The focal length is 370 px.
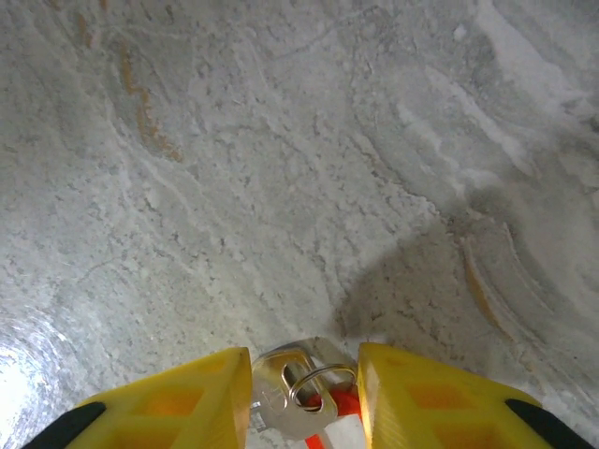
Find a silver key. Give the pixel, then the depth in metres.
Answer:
[279, 400], 0.104 metres

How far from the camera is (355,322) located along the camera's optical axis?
95 millimetres

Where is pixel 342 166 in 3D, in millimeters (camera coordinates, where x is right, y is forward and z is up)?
(10, 88, 14)

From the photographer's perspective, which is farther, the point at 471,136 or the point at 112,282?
the point at 112,282

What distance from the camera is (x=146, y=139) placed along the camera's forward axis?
0.322 ft

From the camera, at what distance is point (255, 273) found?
9.8 cm

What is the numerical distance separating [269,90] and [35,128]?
0.235 ft

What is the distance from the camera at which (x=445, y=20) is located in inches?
3.06

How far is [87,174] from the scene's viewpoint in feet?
0.342

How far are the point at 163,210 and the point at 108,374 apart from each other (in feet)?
0.194

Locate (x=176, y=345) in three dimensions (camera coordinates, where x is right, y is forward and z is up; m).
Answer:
(-0.037, 0.108, -0.036)

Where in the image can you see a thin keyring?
(324, 378)

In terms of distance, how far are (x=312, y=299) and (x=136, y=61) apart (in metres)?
0.078

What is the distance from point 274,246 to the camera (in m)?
0.096

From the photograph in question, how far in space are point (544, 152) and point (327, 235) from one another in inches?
2.03

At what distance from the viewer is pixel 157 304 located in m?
0.107

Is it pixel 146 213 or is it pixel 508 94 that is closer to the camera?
pixel 508 94

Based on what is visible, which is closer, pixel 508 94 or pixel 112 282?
pixel 508 94

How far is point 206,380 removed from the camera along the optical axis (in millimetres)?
73
